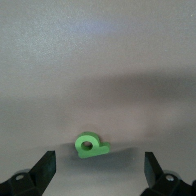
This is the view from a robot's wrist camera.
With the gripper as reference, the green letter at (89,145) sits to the left.
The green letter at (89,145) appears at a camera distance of 16.3 cm.
